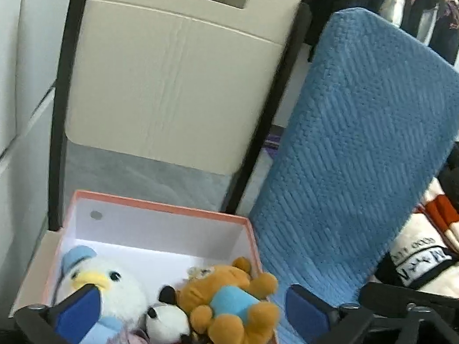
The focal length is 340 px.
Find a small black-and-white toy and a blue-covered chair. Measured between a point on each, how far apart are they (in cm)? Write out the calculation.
Small black-and-white toy: at (168, 321), depth ≈ 44.0 cm
Blue-covered chair: at (351, 160), depth ≈ 52.9 cm
Gap across the image ≈ 38.3 cm
Depth gap = 52.9 - 44.0 = 8.9 cm
Total distance = √(gap across the image² + depth gap²) = √(38.3² + 8.9²) = 39.3 cm
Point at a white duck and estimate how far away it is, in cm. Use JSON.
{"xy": [113, 288], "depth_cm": 43.7}
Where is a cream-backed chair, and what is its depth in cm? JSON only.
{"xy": [179, 76], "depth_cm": 45.2}
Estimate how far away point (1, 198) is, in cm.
54.9
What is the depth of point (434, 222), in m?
0.693
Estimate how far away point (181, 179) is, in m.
1.480
